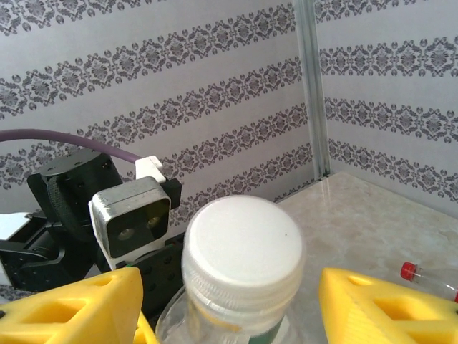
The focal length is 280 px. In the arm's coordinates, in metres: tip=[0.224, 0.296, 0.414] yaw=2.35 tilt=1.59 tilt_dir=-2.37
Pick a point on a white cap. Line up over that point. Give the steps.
White cap: at (244, 254)
Spot straight below the gripper: (231, 281)
Error right in the image ≈ 0.007 m
Error up in the image ≈ -0.001 m
Image right, in the arm's axes = (cos(yaw), sin(yaw)) = (cos(2.35), sin(2.35)) = (-0.703, 0.711)
Image up, in the arm's axes = (-sin(yaw), cos(yaw)) = (-0.711, -0.703)
Move = error right × image right + error up × image up = 0.007 × (-0.703, 0.711) + (-0.001) × (-0.711, -0.703) = (-0.004, 0.006) m
Goal = tip + move = (0.224, 0.296) + (-0.004, 0.006) = (0.220, 0.302) m
Distance to move = √((-0.004)² + 0.006²) = 0.007 m
Already lined up (within 0.02 m)? 0.007 < 0.02, so yes
